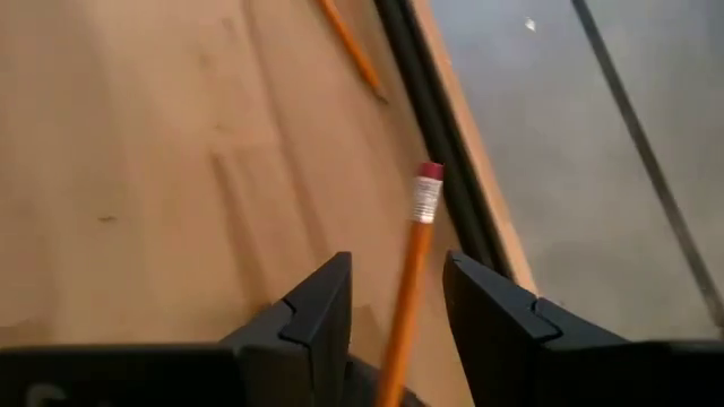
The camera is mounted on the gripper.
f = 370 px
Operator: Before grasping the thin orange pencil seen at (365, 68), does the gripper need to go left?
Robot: Yes
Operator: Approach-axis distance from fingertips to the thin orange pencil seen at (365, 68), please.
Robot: Around 18.2 centimeters
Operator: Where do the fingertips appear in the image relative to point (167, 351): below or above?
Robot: Above
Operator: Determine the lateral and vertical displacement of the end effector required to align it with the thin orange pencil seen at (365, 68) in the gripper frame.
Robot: Left by 1.4 centimeters, up by 5.4 centimeters
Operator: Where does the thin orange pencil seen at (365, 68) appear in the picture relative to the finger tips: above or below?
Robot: Above
